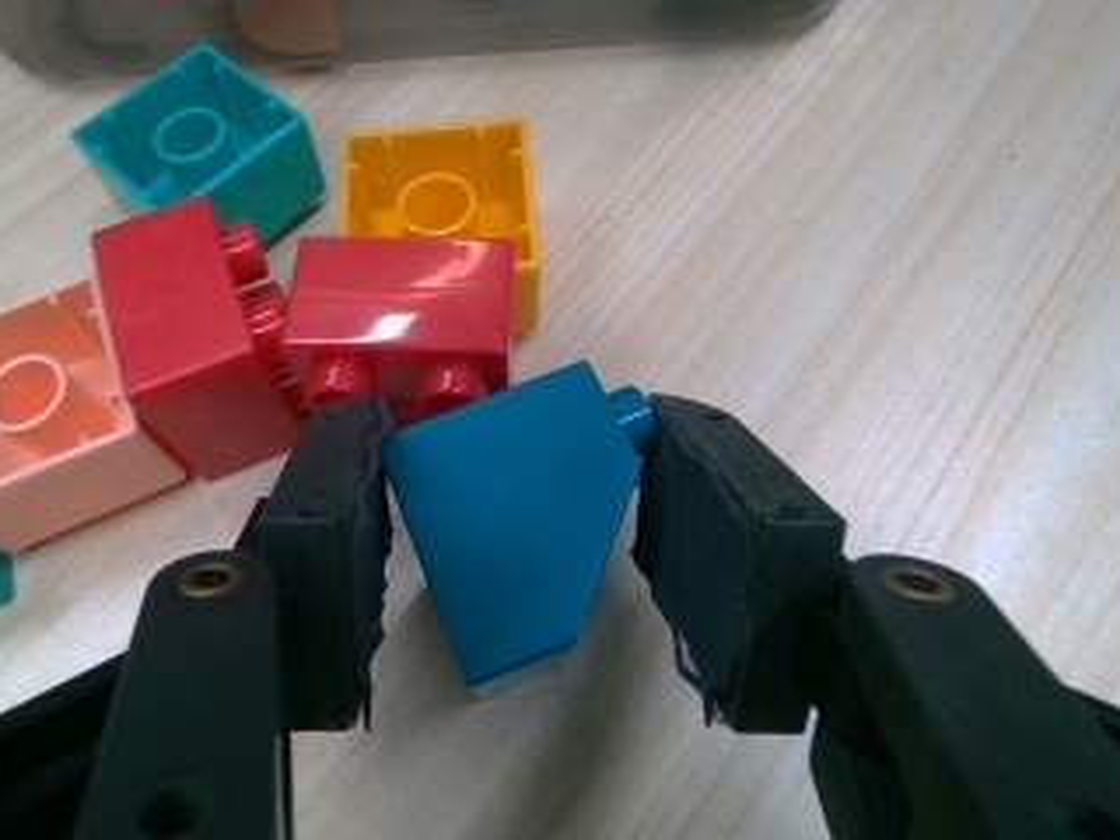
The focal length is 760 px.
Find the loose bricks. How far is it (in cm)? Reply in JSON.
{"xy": [236, 316], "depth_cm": 10.8}
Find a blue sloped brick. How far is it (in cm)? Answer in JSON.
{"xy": [516, 516], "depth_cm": 8.3}
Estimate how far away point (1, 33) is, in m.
0.166
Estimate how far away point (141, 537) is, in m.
0.128
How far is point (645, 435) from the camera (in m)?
0.093
